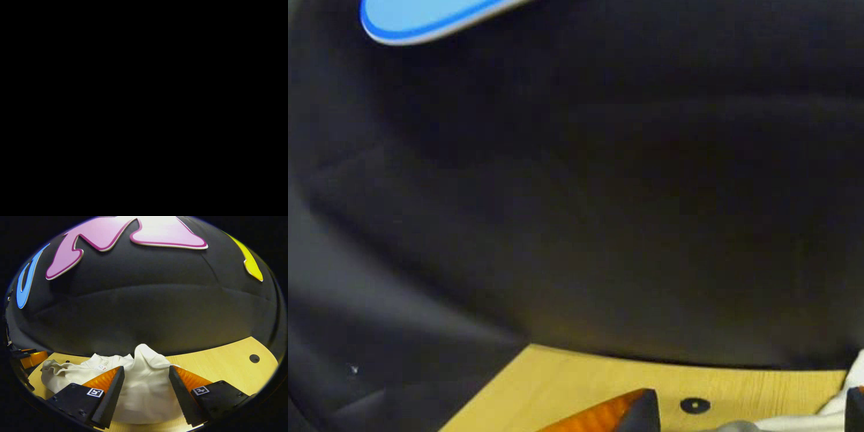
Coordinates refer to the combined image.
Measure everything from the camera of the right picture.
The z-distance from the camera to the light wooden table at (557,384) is 14 in.
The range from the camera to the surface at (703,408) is 10 in.
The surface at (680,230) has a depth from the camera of 8 in.
